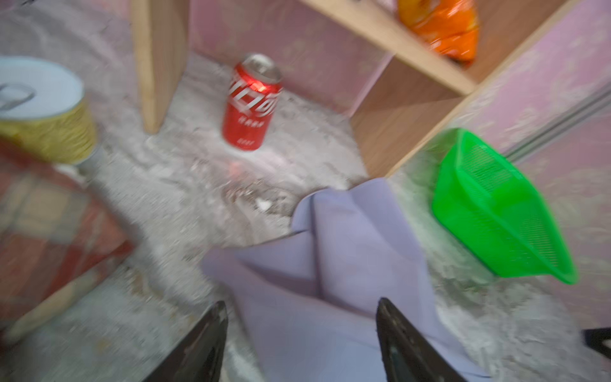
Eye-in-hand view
Is the red cola can within 2 inches of the gripper's line of approach? -> No.
How far away along the pointing direction is the cloth at (353,256) from the gripper fingertips, in inches? Digits only. -> 6
Tell me the along-axis distance from the gripper's tips to the red cola can. In inches, please. Digits only. -> 9
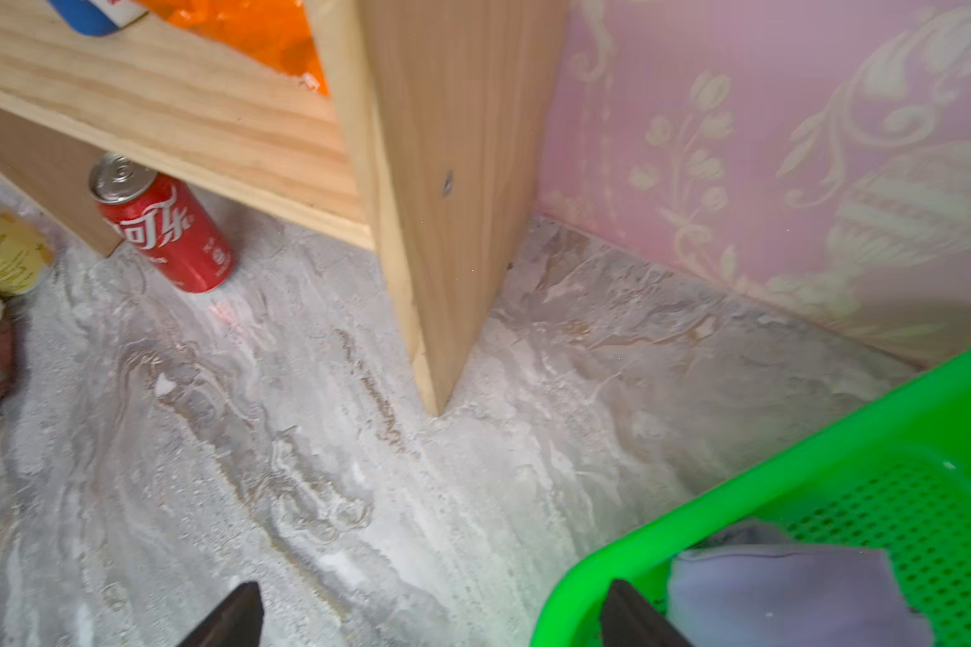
How far away along the pointing direction is the green basket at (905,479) from the gripper fingertips, in inches? Digits only. -> 7
Tell me the along-axis distance from the gripper's tips to the red cola can. In inches, please. Digits only. -> 11
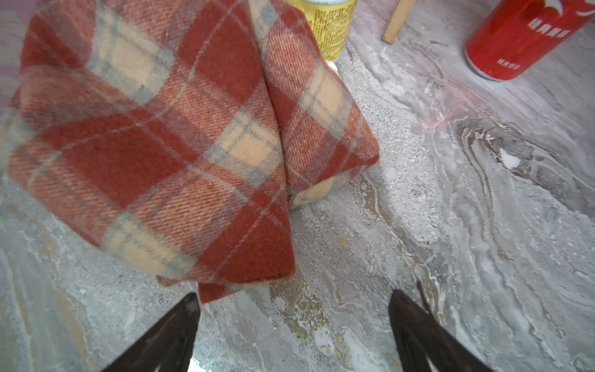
How far away along the pointing direction is the red cola can from the gripper fingertips, in inches? Digits only. -> 6
